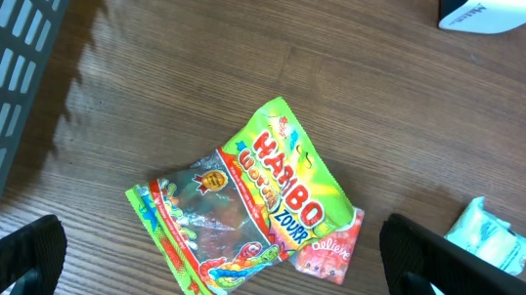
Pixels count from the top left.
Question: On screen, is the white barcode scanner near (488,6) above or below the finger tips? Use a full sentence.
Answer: In the image, the white barcode scanner near (488,6) is above the finger tips.

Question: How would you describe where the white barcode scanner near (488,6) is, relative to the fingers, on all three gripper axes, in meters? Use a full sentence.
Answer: The TCP reaches the white barcode scanner near (488,6) after a tool-frame translation of 0.258m to the right, 0.037m up and 0.255m forward.

